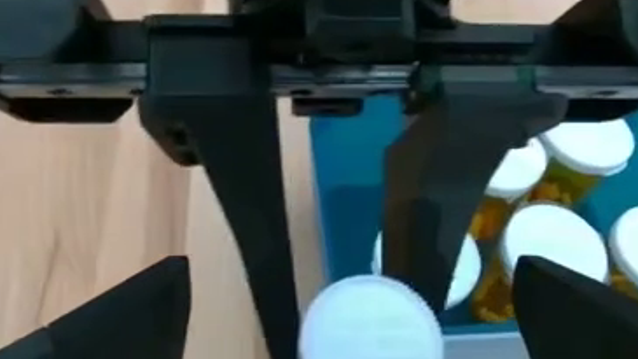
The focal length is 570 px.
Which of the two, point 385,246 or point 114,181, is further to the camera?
point 114,181

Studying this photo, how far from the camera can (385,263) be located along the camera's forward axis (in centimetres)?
15.0

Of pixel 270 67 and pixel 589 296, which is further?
pixel 270 67

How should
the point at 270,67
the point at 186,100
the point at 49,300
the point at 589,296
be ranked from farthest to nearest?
the point at 49,300 > the point at 270,67 > the point at 186,100 > the point at 589,296

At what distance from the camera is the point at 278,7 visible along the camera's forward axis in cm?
12.3

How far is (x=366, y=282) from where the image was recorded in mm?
109

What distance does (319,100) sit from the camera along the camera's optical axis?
0.521ft

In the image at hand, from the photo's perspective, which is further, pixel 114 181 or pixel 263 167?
pixel 114 181

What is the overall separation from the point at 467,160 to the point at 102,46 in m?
0.086

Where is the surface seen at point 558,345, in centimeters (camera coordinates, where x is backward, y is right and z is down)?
(-9.2, 3.8, 2.7)

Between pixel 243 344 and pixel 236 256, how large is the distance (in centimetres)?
4.9

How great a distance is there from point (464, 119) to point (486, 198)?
159 millimetres

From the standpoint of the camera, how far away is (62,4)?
113 millimetres

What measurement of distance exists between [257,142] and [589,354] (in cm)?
7.3

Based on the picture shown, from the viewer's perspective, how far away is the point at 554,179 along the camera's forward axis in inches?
11.58

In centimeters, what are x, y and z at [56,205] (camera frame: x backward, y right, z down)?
(-31.8, -15.1, 1.5)

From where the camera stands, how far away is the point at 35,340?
0.226 feet

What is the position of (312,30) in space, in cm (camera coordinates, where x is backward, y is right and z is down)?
(-11.8, -0.2, -3.1)

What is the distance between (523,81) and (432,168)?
0.092 ft

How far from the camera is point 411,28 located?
120 mm

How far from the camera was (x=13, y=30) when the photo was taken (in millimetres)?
111

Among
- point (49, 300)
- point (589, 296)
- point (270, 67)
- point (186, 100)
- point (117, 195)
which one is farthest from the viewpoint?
point (117, 195)

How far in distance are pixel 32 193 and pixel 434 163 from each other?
27.3 centimetres
